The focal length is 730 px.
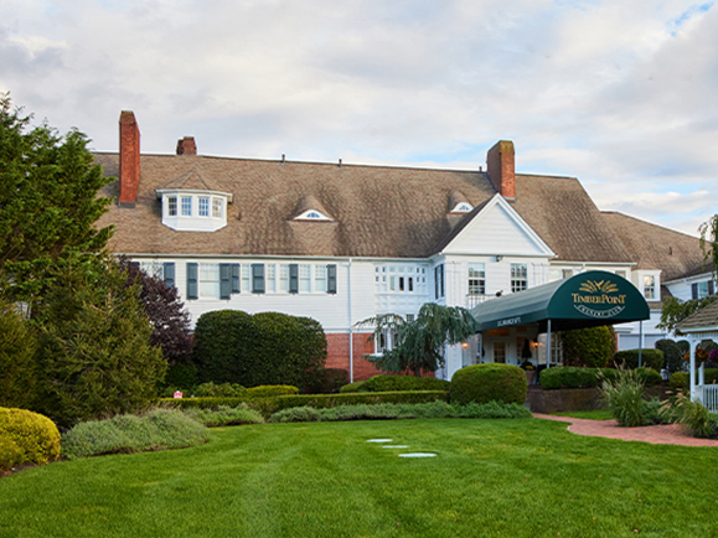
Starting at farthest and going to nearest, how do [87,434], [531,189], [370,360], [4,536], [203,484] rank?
[531,189] → [370,360] → [87,434] → [203,484] → [4,536]

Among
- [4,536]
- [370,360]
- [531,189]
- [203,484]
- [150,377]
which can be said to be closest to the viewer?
[4,536]

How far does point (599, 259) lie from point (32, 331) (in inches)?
1024

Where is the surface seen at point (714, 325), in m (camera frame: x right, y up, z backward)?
(7.85, -1.24, -15.31)

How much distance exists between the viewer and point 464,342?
28850mm

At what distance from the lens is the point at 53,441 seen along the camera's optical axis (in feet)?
37.0

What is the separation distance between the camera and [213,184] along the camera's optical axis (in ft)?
109

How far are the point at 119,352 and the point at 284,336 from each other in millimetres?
13414

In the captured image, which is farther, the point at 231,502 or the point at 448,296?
the point at 448,296

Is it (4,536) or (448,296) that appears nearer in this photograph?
(4,536)

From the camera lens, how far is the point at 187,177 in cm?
3155

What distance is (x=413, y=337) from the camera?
90.8 feet

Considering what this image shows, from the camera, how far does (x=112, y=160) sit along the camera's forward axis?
34694 mm

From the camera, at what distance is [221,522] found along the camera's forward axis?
7078 millimetres

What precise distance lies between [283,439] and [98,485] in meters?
5.41

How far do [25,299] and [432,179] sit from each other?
860 inches

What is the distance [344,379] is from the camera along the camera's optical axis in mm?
28803

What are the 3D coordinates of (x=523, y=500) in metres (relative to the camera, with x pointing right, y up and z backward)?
(1.77, -2.48, -7.59)

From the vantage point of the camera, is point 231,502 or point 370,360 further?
point 370,360

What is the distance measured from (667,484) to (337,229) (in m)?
25.5

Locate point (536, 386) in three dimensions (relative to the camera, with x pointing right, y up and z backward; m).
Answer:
(5.82, -3.84, -23.26)

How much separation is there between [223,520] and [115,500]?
65.2 inches

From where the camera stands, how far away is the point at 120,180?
32.1 meters
